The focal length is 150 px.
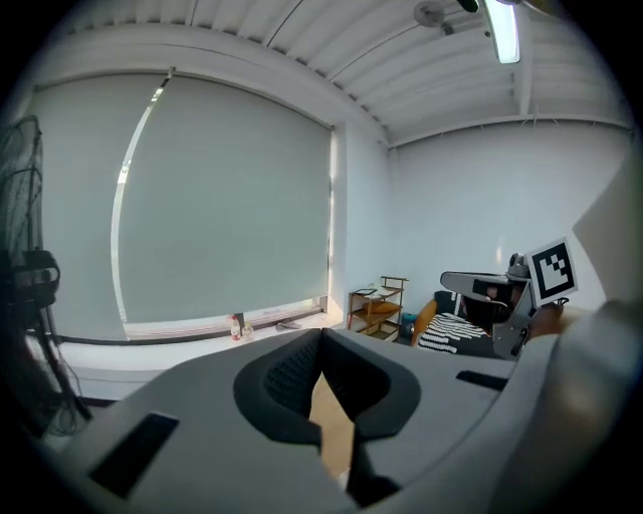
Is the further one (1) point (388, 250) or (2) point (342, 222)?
(1) point (388, 250)

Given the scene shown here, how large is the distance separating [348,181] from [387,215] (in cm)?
91.2

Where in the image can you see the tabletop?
(332, 423)

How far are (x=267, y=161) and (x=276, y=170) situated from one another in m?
0.114

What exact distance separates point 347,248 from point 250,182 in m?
1.083

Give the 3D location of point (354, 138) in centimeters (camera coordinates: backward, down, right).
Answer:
(-158.9, -142.4, 41.3)

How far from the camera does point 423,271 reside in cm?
192.3

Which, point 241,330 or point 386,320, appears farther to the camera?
point 386,320

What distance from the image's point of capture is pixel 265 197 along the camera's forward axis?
3.961 ft

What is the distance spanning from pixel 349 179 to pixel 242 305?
5.248 ft

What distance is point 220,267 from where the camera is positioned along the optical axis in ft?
3.321

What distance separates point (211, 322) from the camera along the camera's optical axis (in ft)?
3.640

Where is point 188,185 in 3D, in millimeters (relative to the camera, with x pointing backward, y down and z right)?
(-820, -483, -929)

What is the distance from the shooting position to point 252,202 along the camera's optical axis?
1.142 m

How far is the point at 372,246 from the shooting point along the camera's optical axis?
1850mm

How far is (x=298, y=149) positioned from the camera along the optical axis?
1380 millimetres

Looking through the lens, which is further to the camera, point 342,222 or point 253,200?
point 342,222

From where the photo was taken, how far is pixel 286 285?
1.377 meters
